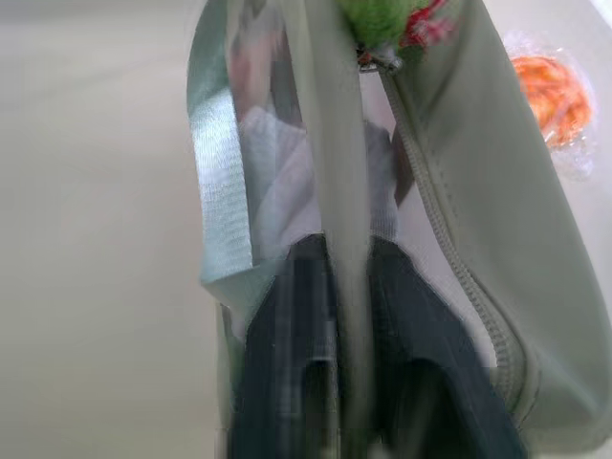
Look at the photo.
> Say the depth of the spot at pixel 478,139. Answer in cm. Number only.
10.5
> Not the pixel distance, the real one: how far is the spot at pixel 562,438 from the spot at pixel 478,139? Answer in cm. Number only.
7.3
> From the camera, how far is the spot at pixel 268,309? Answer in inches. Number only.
2.5
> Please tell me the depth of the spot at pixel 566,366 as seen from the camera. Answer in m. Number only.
0.080
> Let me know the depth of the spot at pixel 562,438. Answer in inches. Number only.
2.9
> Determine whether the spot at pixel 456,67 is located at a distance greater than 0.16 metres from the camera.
Nope.
